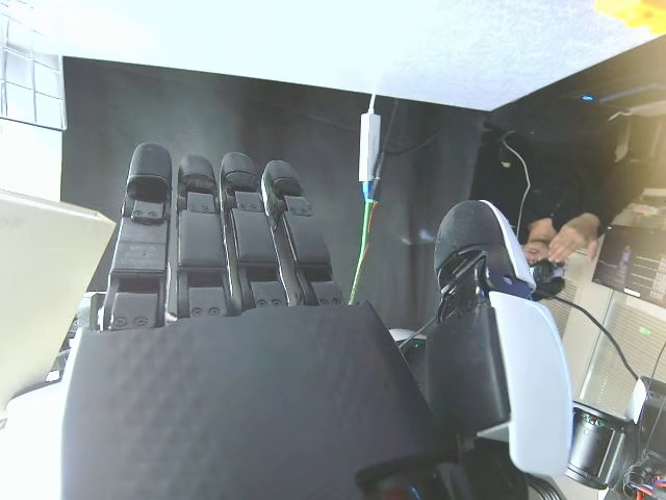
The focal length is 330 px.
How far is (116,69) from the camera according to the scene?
46.7 centimetres

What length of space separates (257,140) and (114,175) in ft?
0.793

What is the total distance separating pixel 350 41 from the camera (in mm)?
281

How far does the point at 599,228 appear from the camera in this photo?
0.956 metres

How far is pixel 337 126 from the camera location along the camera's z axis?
67.1 centimetres

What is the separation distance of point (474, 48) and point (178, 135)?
45.9 centimetres

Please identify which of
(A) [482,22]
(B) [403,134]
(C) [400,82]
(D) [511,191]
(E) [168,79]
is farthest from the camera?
(D) [511,191]

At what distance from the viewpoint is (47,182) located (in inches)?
16.69

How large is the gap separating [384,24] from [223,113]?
39.2 centimetres

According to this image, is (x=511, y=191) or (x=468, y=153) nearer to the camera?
(x=468, y=153)

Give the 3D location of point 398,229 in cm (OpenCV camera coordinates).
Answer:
(16.3, -10.2, 85.8)

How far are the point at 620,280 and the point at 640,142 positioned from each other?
81.2 centimetres

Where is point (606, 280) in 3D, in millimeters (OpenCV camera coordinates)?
(1373, 58, 1621)

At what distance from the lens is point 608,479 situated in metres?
0.340

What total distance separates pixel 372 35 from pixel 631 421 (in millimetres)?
481

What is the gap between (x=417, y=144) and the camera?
0.797 m

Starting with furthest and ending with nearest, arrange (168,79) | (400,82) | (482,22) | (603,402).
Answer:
(603,402)
(168,79)
(400,82)
(482,22)

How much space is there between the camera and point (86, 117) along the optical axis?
462 mm

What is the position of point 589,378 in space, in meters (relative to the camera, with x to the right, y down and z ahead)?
(1.447, 0.621, 1.816)

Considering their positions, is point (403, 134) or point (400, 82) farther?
point (403, 134)

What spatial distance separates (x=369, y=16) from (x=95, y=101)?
0.442 meters

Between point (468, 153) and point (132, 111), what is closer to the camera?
point (132, 111)

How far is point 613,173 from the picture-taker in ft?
3.198
